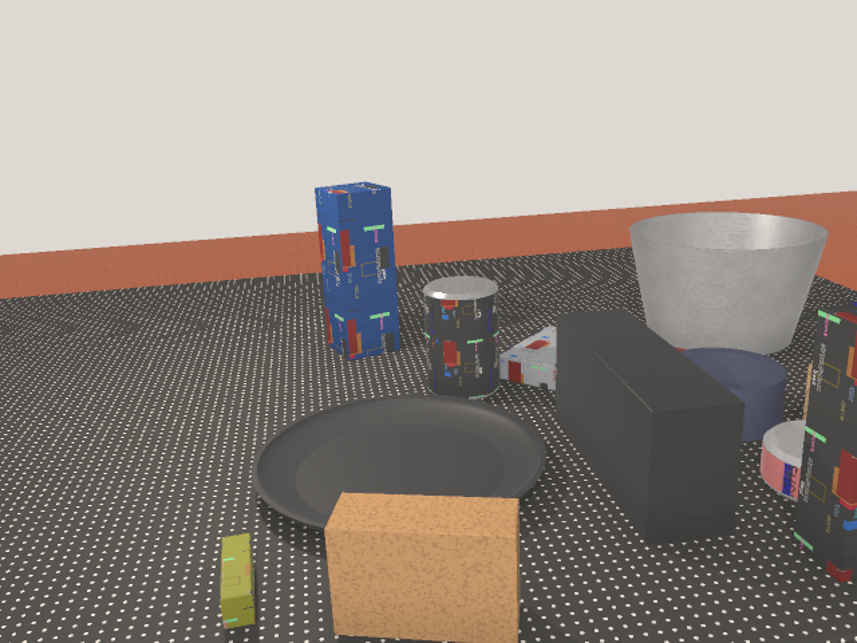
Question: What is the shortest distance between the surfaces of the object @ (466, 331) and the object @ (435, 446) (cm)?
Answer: 2.3

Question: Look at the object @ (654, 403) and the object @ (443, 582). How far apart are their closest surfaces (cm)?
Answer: 10.6

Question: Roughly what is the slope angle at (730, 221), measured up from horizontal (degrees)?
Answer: 80

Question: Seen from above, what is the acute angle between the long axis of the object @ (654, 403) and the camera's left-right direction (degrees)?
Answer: 82

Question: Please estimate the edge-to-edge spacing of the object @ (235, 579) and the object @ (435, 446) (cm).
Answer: 3.3

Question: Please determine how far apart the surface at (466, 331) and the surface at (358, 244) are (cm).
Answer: 18.8

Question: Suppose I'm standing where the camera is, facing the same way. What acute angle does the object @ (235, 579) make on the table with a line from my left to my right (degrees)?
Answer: 77

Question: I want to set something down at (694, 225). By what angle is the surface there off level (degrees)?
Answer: 79

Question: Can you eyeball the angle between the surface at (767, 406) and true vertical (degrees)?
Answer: 0

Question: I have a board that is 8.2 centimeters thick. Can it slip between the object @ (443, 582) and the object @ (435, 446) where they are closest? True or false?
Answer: false

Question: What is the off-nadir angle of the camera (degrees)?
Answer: 72

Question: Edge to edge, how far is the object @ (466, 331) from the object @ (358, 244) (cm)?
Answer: 10.5

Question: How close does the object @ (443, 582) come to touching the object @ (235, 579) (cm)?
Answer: 5.1

